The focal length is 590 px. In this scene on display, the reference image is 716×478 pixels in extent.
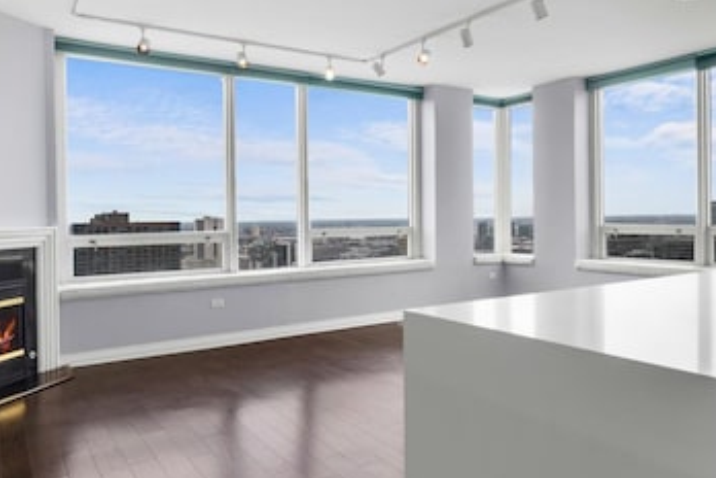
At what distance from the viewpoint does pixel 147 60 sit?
551 cm

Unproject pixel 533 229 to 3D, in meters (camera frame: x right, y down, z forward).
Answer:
(2.19, -0.12, 7.06)

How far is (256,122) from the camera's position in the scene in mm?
6098

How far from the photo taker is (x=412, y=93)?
6.91m

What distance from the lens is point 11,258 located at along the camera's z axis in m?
4.52

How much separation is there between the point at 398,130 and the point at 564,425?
5.98m

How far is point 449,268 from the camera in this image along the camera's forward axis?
277 inches

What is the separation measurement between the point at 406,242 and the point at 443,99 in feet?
5.73

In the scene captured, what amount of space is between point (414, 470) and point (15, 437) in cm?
270

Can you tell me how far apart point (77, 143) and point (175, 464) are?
337 cm

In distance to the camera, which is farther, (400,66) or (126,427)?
(400,66)

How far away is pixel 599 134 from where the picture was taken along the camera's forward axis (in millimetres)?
6459

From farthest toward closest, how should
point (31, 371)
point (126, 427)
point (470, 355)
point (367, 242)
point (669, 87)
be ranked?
1. point (367, 242)
2. point (669, 87)
3. point (31, 371)
4. point (126, 427)
5. point (470, 355)

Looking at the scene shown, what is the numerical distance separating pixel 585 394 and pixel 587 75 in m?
5.91

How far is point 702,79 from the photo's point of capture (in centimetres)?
540

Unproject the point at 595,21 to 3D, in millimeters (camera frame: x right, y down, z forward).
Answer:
(1879, -1706, 4466)

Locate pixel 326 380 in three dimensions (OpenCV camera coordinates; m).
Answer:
(-0.22, 1.05, 4.43)

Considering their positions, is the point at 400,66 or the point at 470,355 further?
the point at 400,66

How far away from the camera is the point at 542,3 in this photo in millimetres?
3647

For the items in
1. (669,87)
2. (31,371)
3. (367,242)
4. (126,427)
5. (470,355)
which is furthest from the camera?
(367,242)

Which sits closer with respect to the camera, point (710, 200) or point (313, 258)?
point (710, 200)

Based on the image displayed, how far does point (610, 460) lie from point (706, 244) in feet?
17.1

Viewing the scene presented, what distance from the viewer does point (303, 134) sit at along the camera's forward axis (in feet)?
20.8
